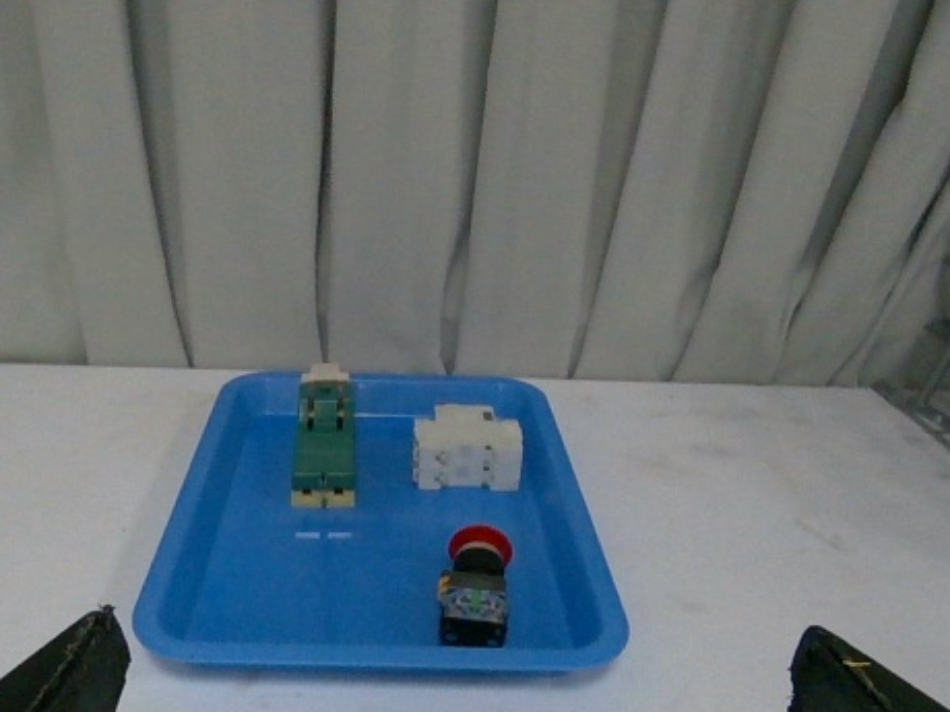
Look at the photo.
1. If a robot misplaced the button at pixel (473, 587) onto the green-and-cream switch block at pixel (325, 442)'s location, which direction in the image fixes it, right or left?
right
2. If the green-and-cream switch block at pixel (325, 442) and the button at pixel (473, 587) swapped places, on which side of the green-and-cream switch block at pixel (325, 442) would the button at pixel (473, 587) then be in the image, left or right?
left
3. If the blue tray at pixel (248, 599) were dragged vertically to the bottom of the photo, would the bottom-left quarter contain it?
yes
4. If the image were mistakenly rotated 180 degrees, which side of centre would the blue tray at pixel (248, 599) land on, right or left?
right
